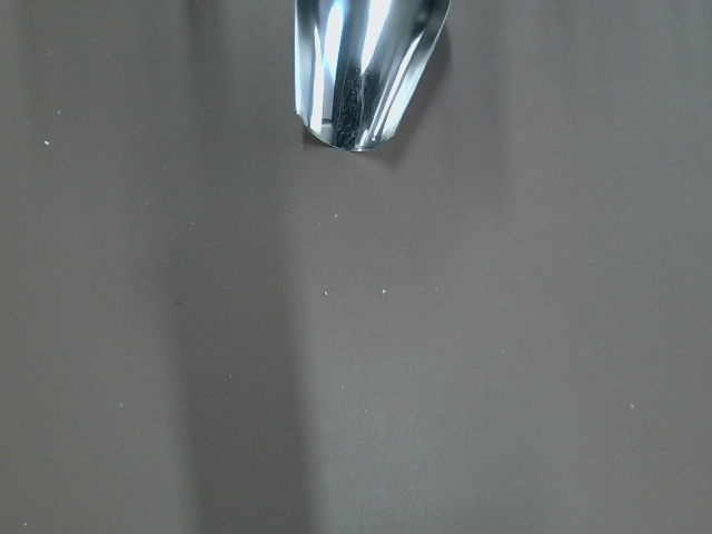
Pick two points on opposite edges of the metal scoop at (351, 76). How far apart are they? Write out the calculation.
Real size ≈ 8.3 cm
Edge pixels: (294, 76), (422, 76)
Apparent size = 422 - 294 = 128 px
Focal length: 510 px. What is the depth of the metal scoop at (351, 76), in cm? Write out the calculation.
Distance = focal length · real size / apparent size = 510 · 8.3 / 128 = 33.1 cm
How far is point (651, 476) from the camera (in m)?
0.364
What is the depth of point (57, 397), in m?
0.375
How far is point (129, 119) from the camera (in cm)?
36.4
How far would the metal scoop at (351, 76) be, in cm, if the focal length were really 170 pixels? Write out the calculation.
Distance = focal length · real size / apparent size = 170 · 8.3 / 128 = 11.0 cm
